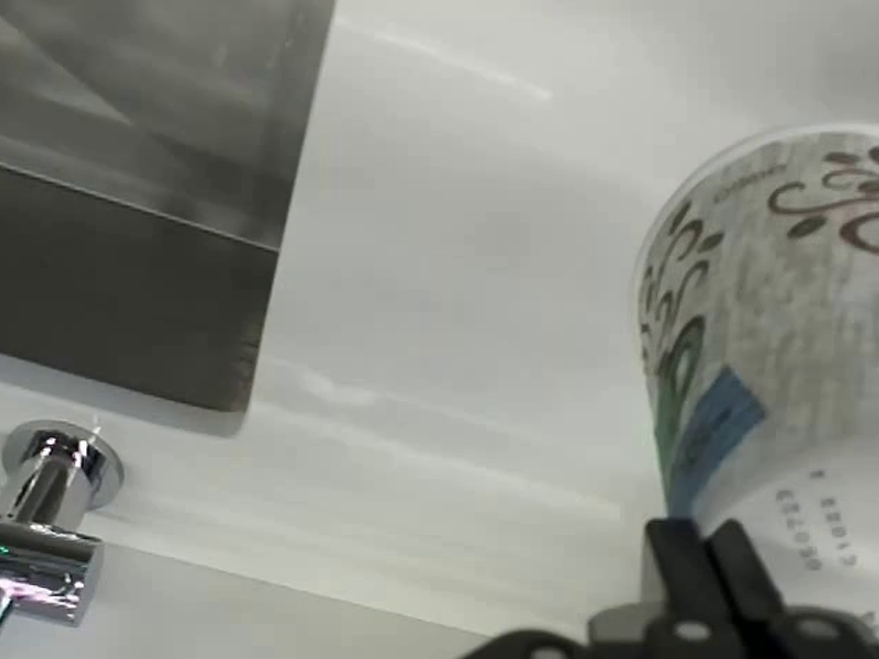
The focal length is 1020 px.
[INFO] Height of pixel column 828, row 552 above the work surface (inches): 9
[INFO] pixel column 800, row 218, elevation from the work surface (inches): 7
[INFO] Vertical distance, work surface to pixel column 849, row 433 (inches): 9
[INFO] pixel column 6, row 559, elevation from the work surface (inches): 3
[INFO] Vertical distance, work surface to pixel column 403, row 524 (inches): 0
